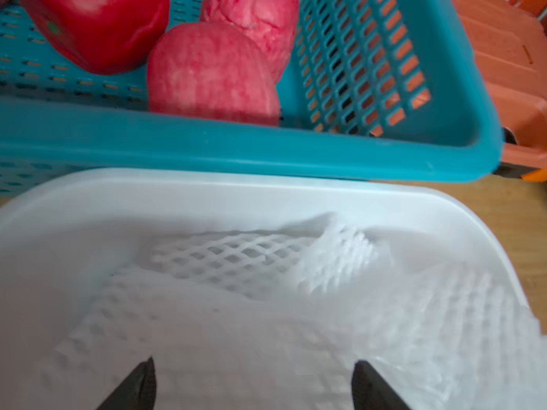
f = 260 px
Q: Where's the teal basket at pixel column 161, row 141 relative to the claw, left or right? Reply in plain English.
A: left
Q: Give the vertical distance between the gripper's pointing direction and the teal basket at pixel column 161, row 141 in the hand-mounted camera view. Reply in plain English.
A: Looks like 76 millimeters up.
